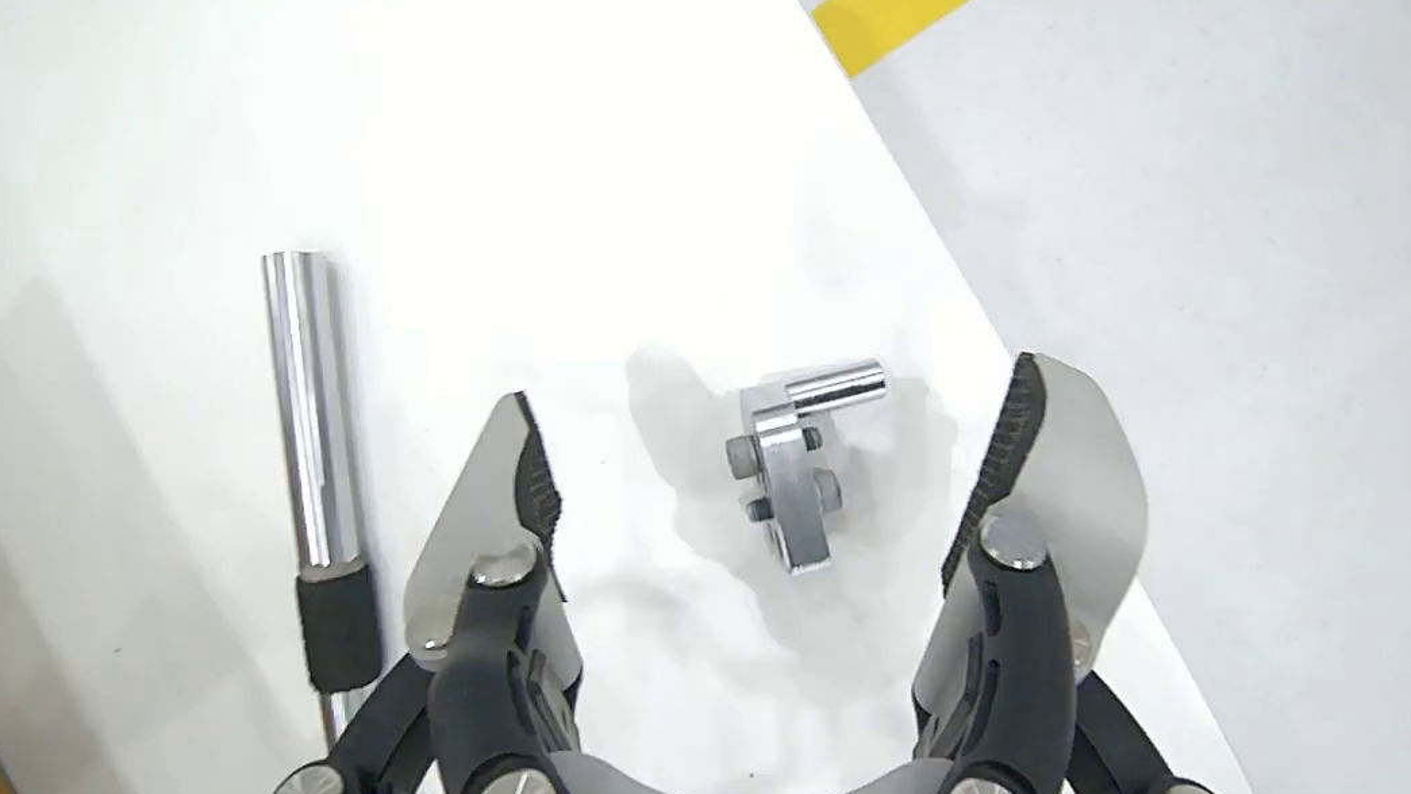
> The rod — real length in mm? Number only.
121
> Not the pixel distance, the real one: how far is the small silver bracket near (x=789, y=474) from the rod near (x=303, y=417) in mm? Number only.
133
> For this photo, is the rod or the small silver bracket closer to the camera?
small silver bracket
